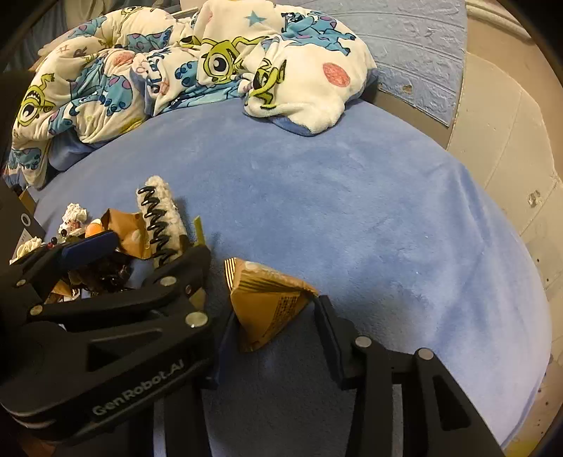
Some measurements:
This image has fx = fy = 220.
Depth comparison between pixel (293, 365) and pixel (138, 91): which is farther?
pixel (138, 91)
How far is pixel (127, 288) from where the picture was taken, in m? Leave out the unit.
0.141
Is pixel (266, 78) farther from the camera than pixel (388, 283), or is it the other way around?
pixel (266, 78)
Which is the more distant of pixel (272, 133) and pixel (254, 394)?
pixel (272, 133)
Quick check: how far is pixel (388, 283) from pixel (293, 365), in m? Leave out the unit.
0.076
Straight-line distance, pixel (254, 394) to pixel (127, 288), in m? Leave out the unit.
0.125
